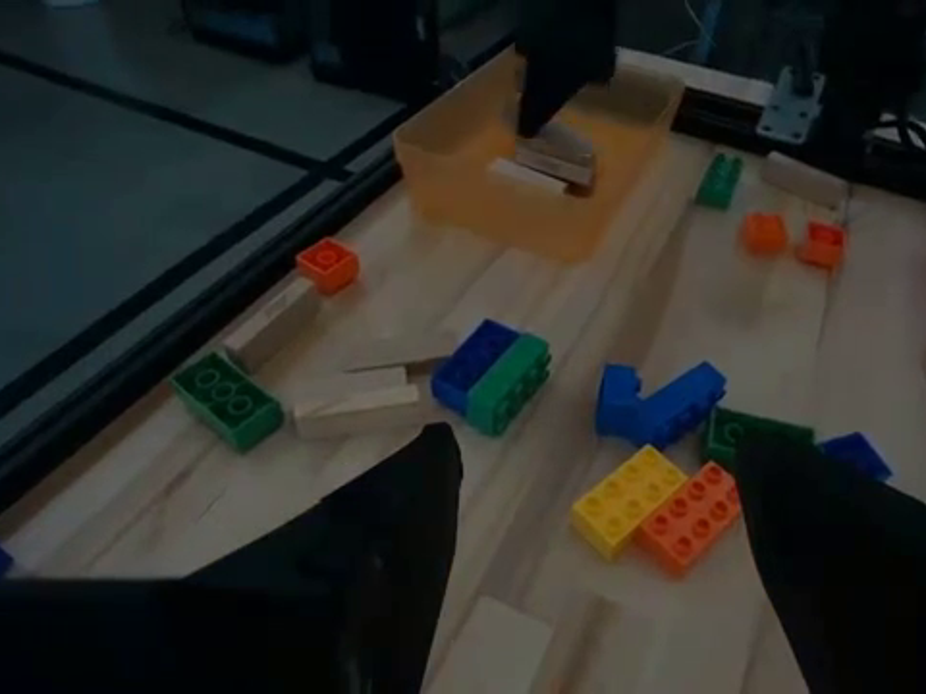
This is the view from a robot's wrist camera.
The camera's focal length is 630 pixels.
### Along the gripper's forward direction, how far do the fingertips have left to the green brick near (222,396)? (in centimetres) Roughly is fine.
24 cm ahead.

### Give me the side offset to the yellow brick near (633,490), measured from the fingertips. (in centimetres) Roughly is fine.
4 cm right, approximately.

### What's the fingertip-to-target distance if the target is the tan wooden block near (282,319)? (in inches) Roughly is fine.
About 14 in straight-line.

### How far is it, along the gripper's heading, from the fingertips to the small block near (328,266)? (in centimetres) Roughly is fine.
Roughly 36 cm.

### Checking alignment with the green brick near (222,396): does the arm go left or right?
Hmm, left.

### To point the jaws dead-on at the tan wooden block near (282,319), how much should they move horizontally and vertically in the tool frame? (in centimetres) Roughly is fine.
You'd move 19 cm left and 7 cm down.

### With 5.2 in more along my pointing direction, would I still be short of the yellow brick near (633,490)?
yes

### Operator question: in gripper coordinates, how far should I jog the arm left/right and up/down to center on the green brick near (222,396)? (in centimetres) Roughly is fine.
Go 21 cm left and 10 cm down.

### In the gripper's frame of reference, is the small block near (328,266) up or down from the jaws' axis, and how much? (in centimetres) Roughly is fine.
Go 4 cm down.

